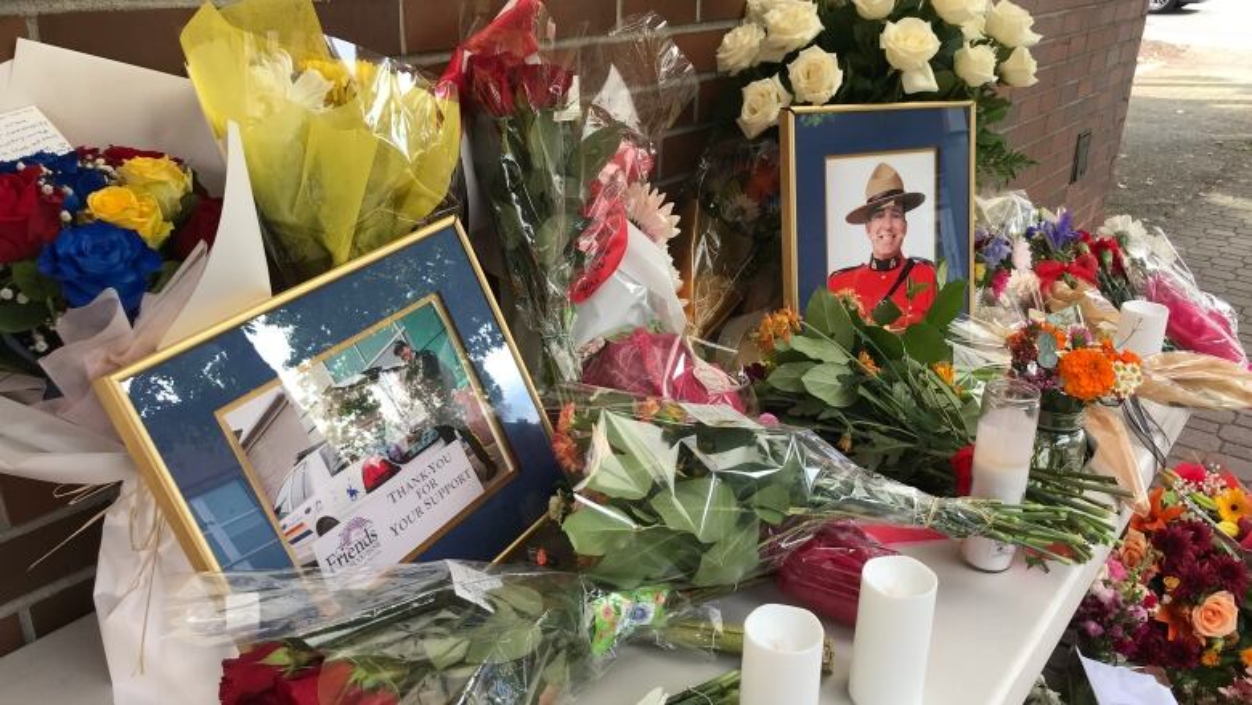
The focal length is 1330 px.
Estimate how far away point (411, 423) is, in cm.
132.6
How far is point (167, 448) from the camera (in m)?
1.144
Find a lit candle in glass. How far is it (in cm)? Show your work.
Pixel: (1002, 460)
Opposite edges: (986, 569), (1015, 379)
Size in pixels = sqrt((1015 - 986)^2 + (569 - 379)^2) = 192 px
Actual size ≈ 20.7 cm
Depth = focal length * actual size / size in pixels = 1330 * 20.7 / 192 = 143.4 cm
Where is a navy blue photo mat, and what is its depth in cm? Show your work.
Pixel: (307, 338)
Opposite edges: (150, 434), (522, 373)
Size in pixels = sqrt((522 - 150)^2 + (434 - 373)^2) = 377 px
Actual size ≈ 35.4 cm
Depth = focal length * actual size / size in pixels = 1330 * 35.4 / 377 = 124.9 cm
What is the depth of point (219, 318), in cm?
119.3
